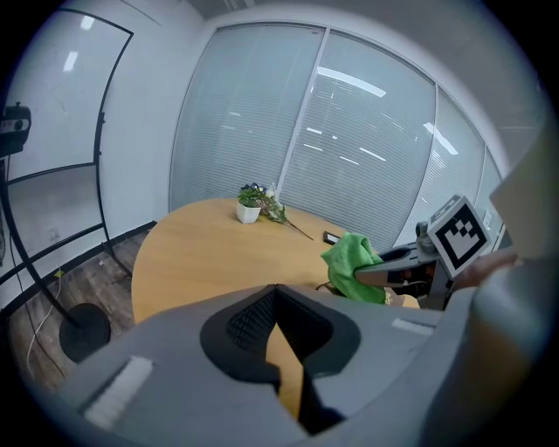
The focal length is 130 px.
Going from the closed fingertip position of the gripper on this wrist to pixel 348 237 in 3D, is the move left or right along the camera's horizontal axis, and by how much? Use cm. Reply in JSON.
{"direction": "right", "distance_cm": 10.6}

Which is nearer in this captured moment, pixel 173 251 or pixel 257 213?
pixel 173 251

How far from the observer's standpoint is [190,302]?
6.40 inches

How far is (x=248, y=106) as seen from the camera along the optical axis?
2.497 feet

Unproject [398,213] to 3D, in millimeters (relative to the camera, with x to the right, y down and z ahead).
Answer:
(973, -75, 847)

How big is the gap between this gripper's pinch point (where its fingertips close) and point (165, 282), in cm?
21.3

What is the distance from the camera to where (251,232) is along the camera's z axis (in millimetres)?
423

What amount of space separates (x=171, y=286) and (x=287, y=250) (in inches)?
12.10

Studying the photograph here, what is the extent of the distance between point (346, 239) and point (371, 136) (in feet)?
3.246

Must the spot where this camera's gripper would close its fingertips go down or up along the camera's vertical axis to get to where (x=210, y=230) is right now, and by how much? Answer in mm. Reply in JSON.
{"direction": "up", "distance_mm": 30}

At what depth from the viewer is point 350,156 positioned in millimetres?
794

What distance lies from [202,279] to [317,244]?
410mm

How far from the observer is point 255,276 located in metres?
0.262

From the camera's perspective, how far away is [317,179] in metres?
0.881

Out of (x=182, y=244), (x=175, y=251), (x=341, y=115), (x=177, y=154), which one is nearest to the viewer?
(x=175, y=251)

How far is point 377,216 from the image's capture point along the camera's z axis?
88.5cm

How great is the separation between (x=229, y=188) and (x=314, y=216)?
0.679 m

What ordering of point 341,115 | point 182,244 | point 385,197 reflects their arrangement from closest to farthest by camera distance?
point 182,244 → point 341,115 → point 385,197

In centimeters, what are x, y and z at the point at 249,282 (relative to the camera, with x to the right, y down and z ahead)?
(-5.7, 11.7, 24.2)

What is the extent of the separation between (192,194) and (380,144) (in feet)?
5.097

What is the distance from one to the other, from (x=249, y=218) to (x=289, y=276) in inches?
9.99

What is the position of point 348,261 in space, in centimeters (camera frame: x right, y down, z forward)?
(11.4, 6.3, 19.4)

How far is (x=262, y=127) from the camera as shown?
31.66 inches

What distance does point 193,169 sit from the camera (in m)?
0.965

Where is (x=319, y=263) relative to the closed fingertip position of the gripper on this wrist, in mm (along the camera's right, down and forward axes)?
(115, 69, 268)

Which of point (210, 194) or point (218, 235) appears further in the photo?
point (210, 194)

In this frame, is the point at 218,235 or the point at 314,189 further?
the point at 314,189
